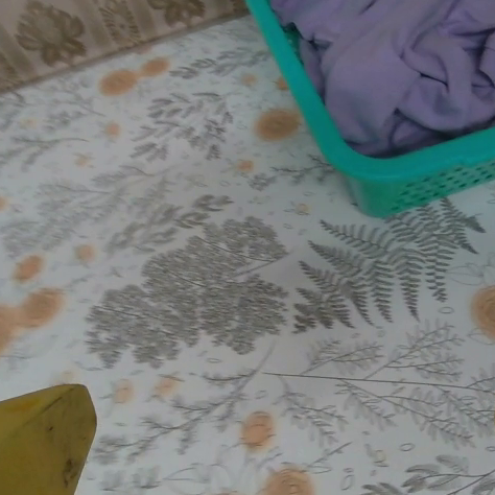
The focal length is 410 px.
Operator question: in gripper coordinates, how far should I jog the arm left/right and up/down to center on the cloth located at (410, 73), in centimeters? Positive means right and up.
[8.3, 6.1]
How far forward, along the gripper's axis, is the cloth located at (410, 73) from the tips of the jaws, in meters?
0.230
